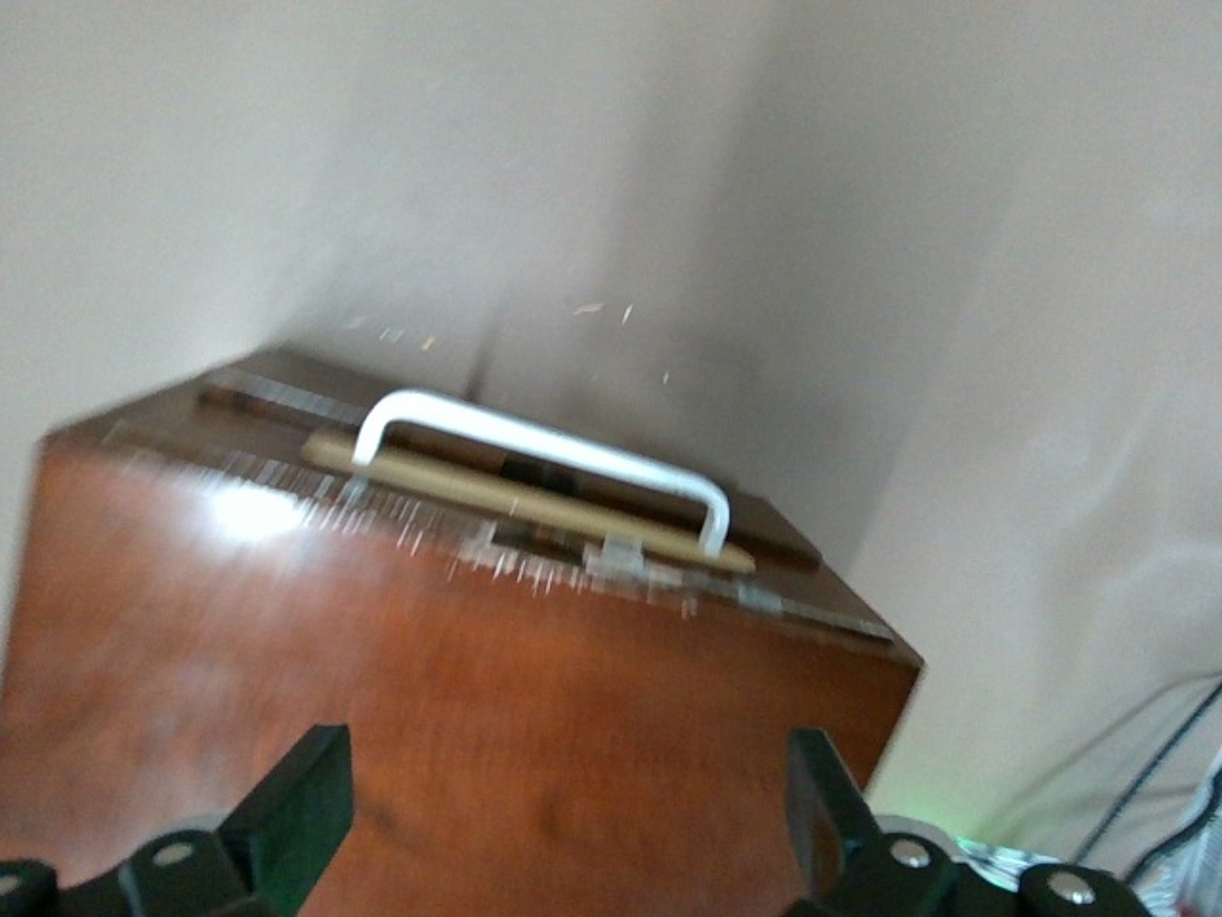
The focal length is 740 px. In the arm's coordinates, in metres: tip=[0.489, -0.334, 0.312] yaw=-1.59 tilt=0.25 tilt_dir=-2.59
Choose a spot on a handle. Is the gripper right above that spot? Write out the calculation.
Handle: at (547, 455)
Spot straight below the gripper: (541, 506)
Error right in the picture ≈ 0.004 m
Error up in the picture ≈ 0.019 m
Picture right, in the arm's axes = (cos(yaw), sin(yaw)) = (cos(-1.59), sin(-1.59)) = (-0.019, -1.000)
Picture up, in the arm's axes = (-sin(yaw), cos(yaw)) = (1.000, -0.019)
Move = error right × picture right + error up × picture up = 0.004 × (-0.019, -1.000) + 0.019 × (1.000, -0.019) = (0.019, -0.004) m
Target = tip + move = (0.489, -0.334) + (0.019, -0.004) = (0.508, -0.338) m
Distance to move = √(0.019² + (-0.004)²) = 0.019 m
Lined up (within 0.02 m)? 0.019 < 0.02, so yes
